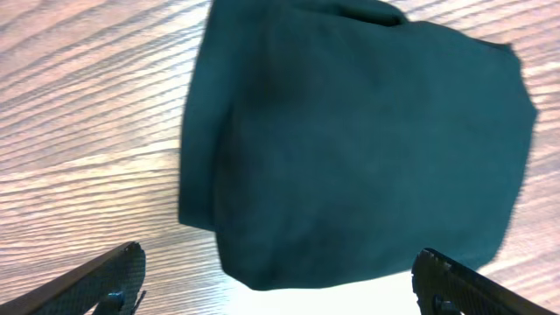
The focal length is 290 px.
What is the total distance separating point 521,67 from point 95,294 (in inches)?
11.71

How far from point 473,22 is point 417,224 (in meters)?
0.16

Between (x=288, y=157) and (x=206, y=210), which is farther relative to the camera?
(x=206, y=210)

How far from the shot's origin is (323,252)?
21.4 centimetres

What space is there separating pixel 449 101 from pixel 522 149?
80 mm

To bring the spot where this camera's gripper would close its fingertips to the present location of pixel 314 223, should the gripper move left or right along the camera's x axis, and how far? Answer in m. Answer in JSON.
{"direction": "right", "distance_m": 0.026}

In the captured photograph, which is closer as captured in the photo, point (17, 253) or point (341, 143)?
point (341, 143)

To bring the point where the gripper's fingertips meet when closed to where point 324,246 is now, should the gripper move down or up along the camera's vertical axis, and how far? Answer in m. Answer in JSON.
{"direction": "down", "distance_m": 0.032}

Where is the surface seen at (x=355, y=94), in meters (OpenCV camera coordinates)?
(0.052, -0.045, 0.197)

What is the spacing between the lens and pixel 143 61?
202 millimetres

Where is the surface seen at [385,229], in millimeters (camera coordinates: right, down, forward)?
(79, 54, 216)

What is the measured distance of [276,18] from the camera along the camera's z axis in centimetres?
19.7

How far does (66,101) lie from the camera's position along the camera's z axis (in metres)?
0.20

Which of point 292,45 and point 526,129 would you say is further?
point 526,129

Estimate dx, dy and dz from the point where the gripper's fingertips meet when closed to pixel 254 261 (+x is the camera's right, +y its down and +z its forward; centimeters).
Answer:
(-1.9, 4.2, 11.4)

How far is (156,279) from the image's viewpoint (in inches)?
9.25

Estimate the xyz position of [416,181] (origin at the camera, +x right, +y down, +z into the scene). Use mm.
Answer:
(101, 17, 213)

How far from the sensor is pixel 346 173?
20.4 cm

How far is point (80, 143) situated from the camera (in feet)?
0.69

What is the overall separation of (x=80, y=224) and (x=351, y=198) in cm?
21.1

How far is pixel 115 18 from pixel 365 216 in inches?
8.95

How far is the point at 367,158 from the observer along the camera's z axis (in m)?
0.20

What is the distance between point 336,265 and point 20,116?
258mm

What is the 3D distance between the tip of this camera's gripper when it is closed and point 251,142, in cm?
11.3

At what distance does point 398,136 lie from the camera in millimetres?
206
